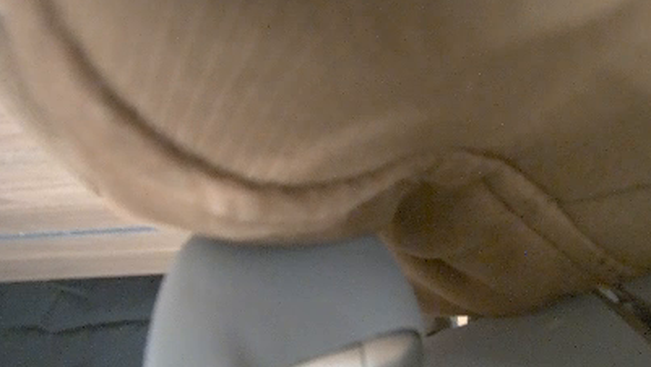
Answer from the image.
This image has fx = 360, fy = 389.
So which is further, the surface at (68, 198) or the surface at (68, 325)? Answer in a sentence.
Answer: The surface at (68, 325) sits farther back.
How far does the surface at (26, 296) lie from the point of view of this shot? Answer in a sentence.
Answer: That's 31.3 inches.
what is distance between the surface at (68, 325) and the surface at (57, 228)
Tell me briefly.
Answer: About 21.4 inches.
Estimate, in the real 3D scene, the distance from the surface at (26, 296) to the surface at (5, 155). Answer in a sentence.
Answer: That's roughly 27.4 inches.
